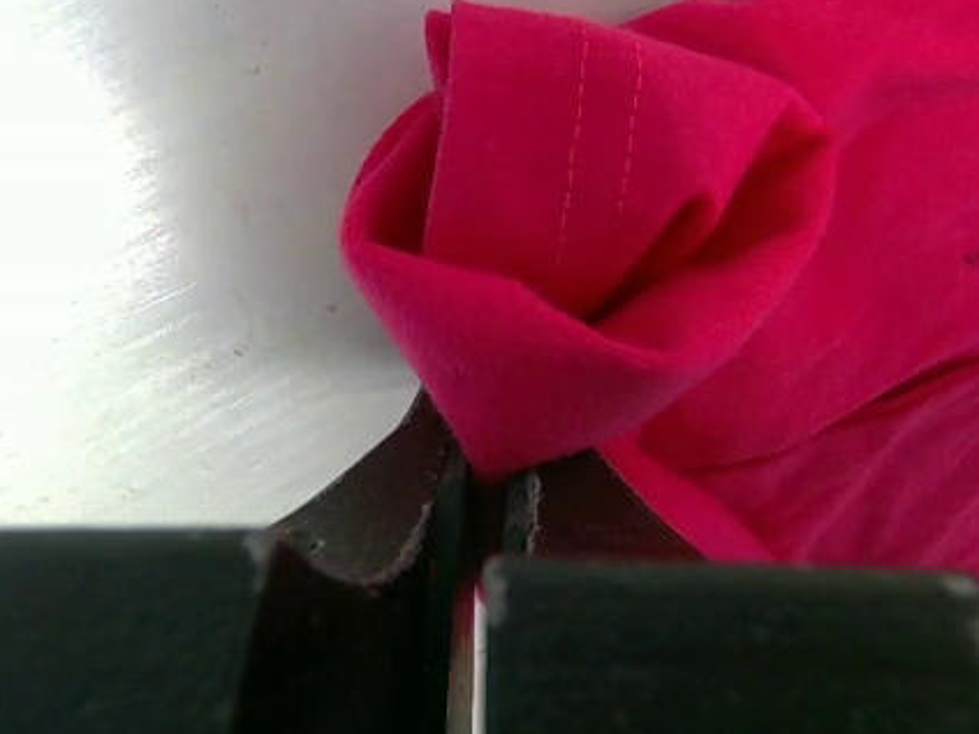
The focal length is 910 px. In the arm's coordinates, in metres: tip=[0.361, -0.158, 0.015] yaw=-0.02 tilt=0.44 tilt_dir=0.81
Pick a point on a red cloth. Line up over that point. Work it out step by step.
Red cloth: at (889, 251)
Where the gripper would land: (503, 363)
Offset right in the image ~ 0.071 m
Offset up in the image ~ 0.012 m
Image right, in the arm's axes = (cos(yaw), sin(yaw)) = (cos(-0.02), sin(-0.02)) = (1.000, -0.020)
Image up, in the arm's axes = (-sin(yaw), cos(yaw)) = (0.020, 1.000)
Move = offset right * image right + offset up * image up = 0.071 * (1.000, -0.020) + 0.012 * (0.020, 1.000) = (0.071, 0.011) m
Goal = tip + move = (0.361, -0.158) + (0.071, 0.011) = (0.432, -0.147) m
Distance to move = sqrt(0.071**2 + 0.011**2) = 0.072 m
Lined up before the move (within 0.02 m)? 0.072 >= 0.02, so no
